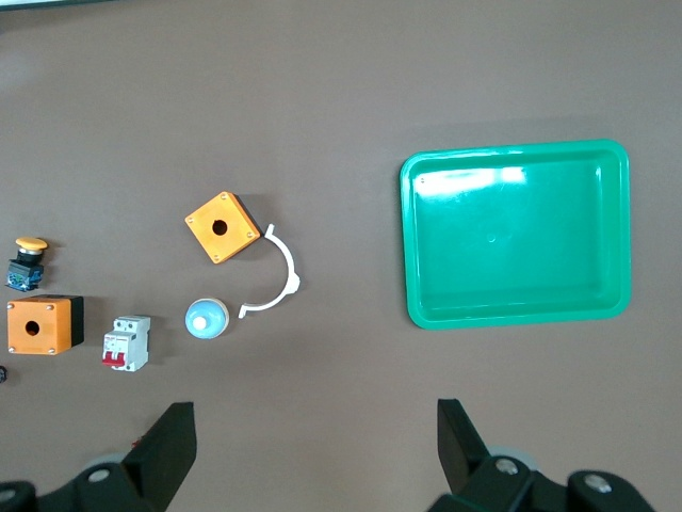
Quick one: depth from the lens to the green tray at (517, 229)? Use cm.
About 63.1 cm from the camera.

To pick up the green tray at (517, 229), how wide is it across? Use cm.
It's about 32.9 cm across.

